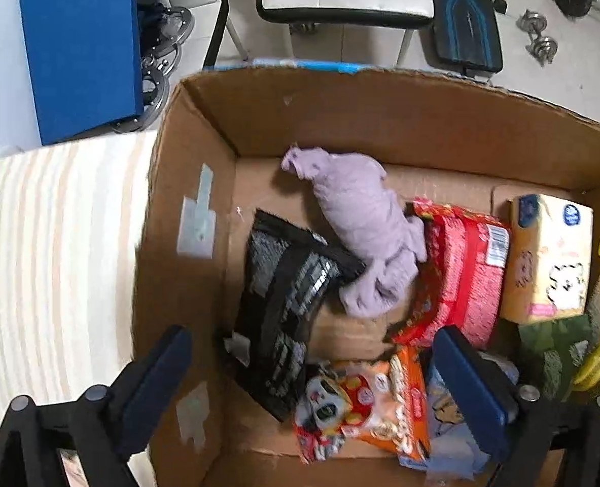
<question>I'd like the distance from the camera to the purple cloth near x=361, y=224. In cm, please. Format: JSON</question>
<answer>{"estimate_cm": 18}</answer>
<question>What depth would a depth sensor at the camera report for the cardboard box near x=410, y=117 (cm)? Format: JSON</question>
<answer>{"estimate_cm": 15}</answer>
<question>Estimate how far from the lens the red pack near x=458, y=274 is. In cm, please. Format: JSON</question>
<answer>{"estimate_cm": 18}</answer>
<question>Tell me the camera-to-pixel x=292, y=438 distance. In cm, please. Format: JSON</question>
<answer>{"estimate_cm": 21}</answer>
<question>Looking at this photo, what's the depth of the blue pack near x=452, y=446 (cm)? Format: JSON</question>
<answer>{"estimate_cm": 16}</answer>
